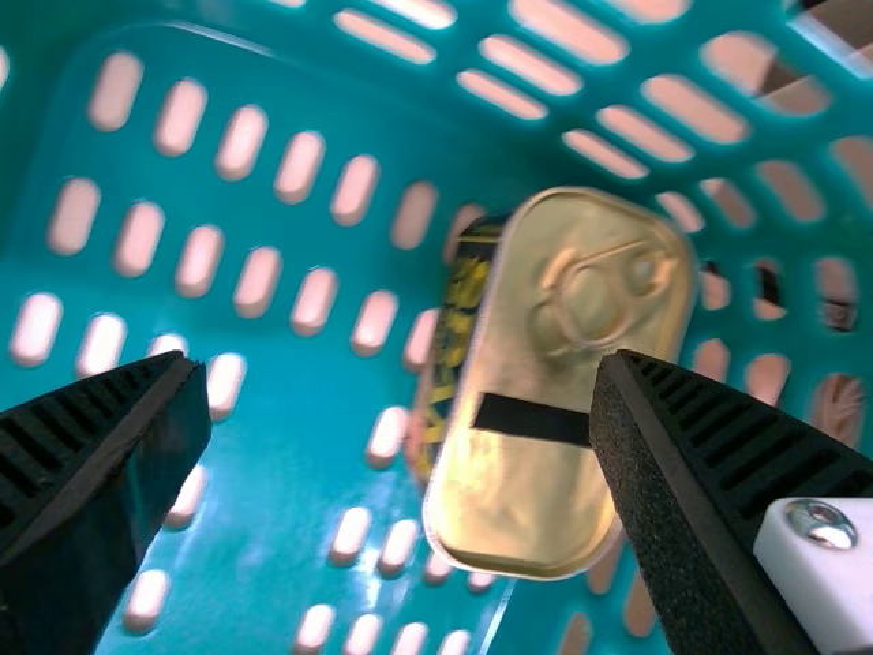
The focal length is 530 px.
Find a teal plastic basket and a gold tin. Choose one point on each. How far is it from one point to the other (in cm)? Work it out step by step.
Teal plastic basket: pixel (505, 103), depth: about 14.7 cm
Gold tin: pixel (583, 276), depth: about 13.6 cm
Gap across the image: about 5.2 cm
Depth gap = 14.7 - 13.6 = 1.1 cm
Straight-line distance = sqrt(gap across the image^2 + depth gap^2) = sqrt(5.2^2 + 1.1^2) = 5.3 cm
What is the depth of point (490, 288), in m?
0.133
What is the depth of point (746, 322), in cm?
14.9
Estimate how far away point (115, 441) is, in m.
0.085
